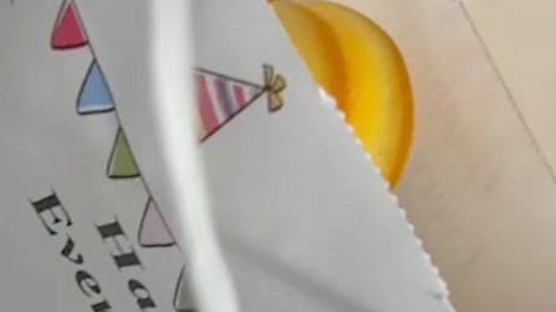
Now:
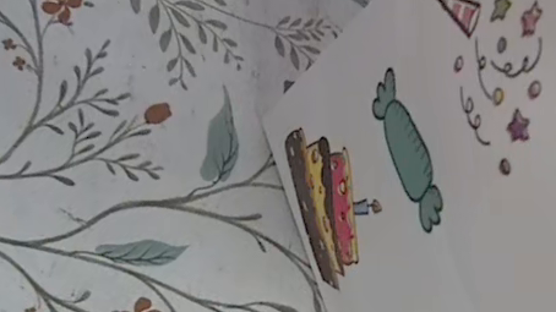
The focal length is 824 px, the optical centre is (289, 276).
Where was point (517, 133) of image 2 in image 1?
out of view
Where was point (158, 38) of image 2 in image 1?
out of view
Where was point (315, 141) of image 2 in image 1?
out of view
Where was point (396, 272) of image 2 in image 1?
out of view
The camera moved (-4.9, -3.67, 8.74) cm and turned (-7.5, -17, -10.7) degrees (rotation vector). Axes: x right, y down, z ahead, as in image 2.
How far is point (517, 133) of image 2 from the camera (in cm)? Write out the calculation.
Match in image 1: out of view, so can't triangulate
Estimated depth ≈ 15.6 cm
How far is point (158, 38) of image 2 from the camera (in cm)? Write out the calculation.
Match in image 1: out of view, so can't triangulate
Estimated depth ≈ 28.8 cm
